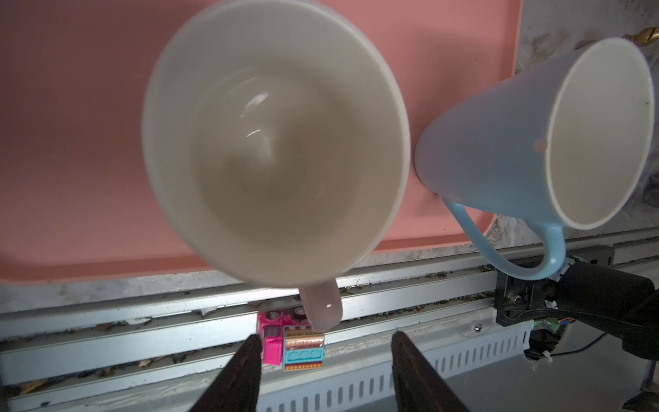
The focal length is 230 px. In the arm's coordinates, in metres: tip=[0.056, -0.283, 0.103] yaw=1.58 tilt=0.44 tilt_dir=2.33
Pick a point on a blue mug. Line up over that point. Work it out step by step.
Blue mug: pixel (536, 152)
Where the gripper would land: (284, 265)
Gap right in the picture ≈ 0.103 m
Gap up in the picture ≈ 0.075 m
Picture right, in the arm's axes = (cos(yaw), sin(yaw)) = (cos(1.58), sin(1.58)) = (-0.009, 1.000)
Picture up, in the arm's axes = (-sin(yaw), cos(yaw)) = (-1.000, -0.009)
Move = gap right × picture right + gap up × picture up = 0.103 × (-0.009, 1.000) + 0.075 × (-1.000, -0.009) = (-0.076, 0.102) m
New position = tip + move = (0.056, -0.283) + (-0.076, 0.102) = (-0.020, -0.181) m
Distance to move = √((-0.076)² + 0.102²) = 0.127 m
Lined up already (within 0.02 m)? 0.127 ≥ 0.02, so no
